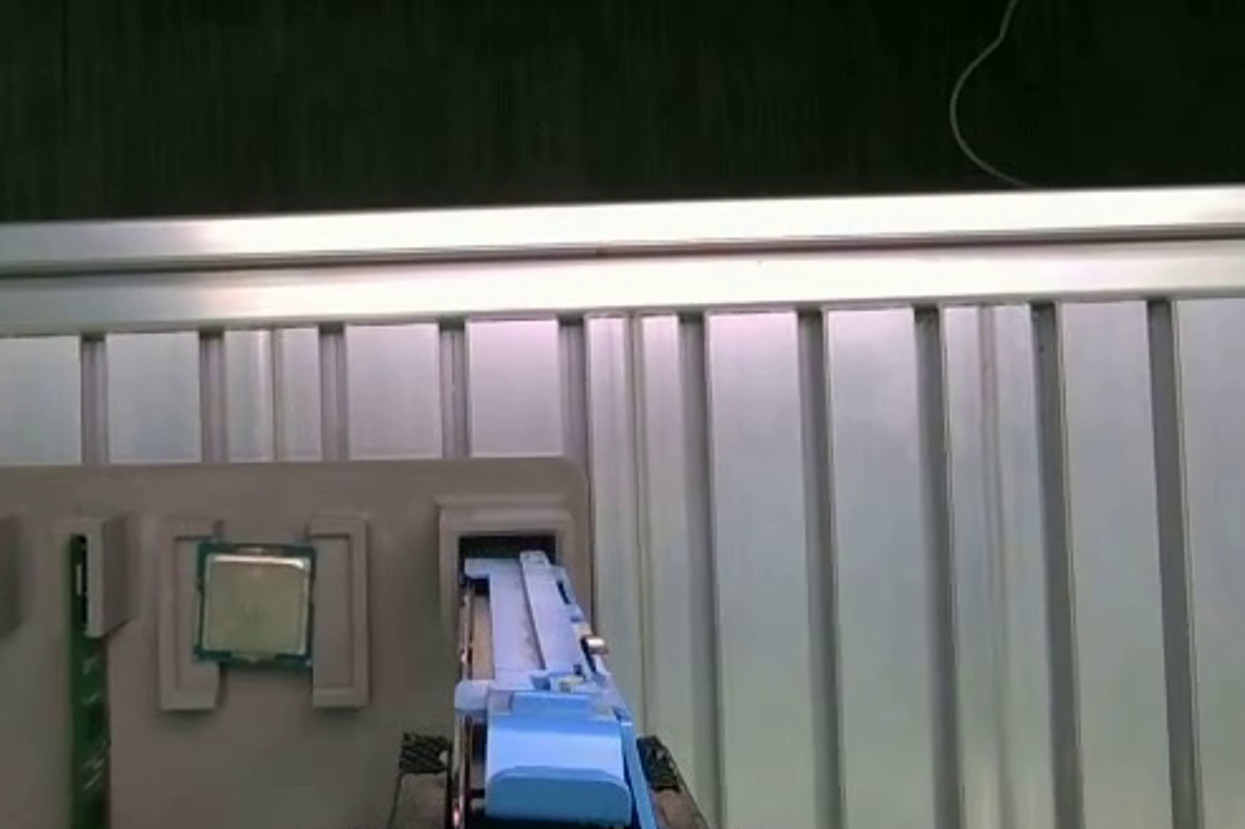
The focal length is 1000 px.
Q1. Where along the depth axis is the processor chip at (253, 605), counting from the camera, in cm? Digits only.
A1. 30.8

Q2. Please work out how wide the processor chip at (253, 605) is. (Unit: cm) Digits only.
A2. 3.6

